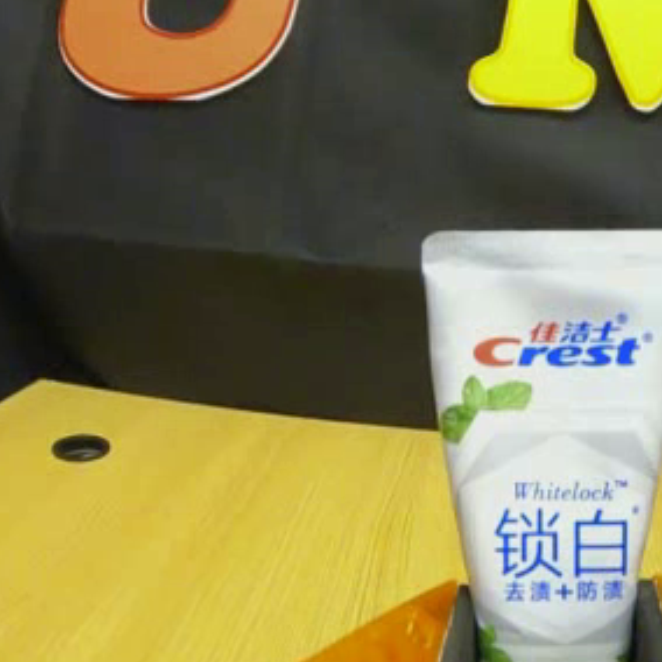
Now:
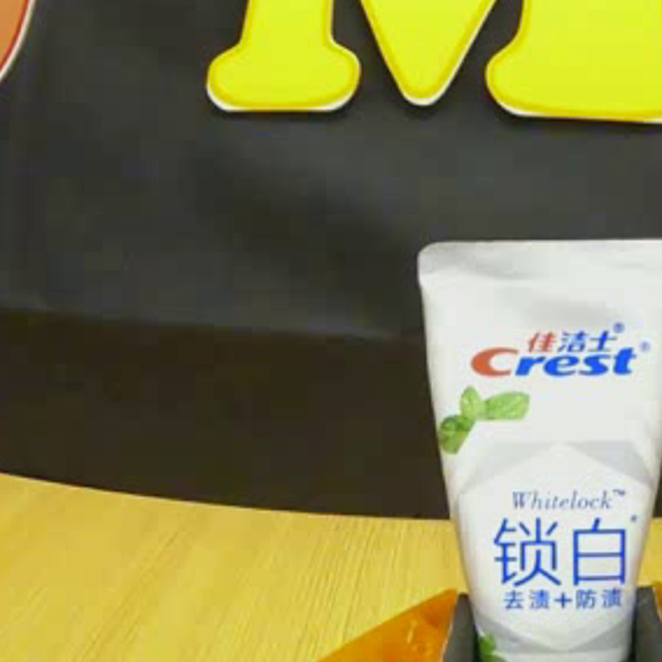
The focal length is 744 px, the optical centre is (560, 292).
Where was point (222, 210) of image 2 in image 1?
[480, 185]
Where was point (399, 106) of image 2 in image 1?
[626, 111]
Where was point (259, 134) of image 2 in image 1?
[510, 125]
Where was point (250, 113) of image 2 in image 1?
[504, 107]
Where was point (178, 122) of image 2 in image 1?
[438, 111]
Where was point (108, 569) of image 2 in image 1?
[366, 474]
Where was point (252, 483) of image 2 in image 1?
hidden
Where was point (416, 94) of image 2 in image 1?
[640, 103]
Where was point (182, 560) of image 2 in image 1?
[428, 466]
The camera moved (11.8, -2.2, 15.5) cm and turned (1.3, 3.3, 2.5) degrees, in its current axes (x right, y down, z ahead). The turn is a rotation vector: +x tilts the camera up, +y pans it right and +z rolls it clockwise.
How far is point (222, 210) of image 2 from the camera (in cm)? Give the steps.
Same point in image 1: (480, 185)
Lens distortion: too large to triangulate
Depth ≈ 45.8 cm
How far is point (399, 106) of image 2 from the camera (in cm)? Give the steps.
Same point in image 1: (626, 111)
Lens distortion: too large to triangulate
Depth ≈ 46.2 cm
